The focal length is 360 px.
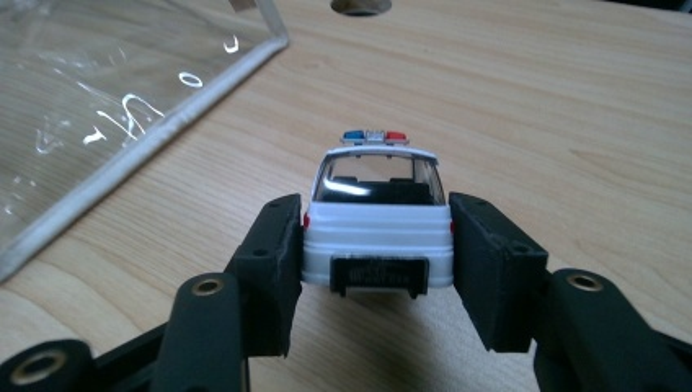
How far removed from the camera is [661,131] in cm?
18.0

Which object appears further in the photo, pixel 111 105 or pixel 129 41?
pixel 129 41

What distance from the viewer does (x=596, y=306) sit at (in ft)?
0.19

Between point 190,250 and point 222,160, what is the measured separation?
0.05 meters

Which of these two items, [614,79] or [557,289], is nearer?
[557,289]

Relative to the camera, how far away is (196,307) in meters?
0.06

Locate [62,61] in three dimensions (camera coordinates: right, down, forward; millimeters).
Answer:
(-189, -91, 236)

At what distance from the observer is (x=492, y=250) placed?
2.86 inches

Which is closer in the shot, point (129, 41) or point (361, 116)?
point (361, 116)

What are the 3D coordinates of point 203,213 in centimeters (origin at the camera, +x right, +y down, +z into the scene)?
(-6.2, 0.7, 15.5)

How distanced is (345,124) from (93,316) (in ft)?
0.45

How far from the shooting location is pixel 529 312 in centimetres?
7.0

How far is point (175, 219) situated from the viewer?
0.15m

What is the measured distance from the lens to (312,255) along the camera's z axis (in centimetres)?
8.3

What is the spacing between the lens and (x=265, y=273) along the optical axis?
6.9 cm

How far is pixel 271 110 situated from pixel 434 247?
0.14m

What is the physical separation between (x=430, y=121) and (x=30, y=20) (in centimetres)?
31.9

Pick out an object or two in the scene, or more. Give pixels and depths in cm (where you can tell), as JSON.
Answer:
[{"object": "clear bag", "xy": [123, 98]}, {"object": "small white toy police car", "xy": [376, 214], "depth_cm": 8.4}]
